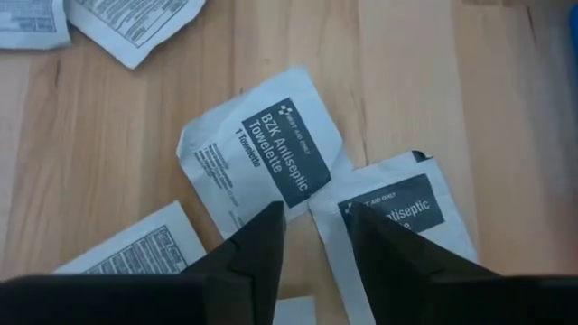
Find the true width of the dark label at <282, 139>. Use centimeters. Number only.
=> 1.9
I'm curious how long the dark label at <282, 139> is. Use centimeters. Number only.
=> 3.5
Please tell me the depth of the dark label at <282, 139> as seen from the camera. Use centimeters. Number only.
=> 10.6
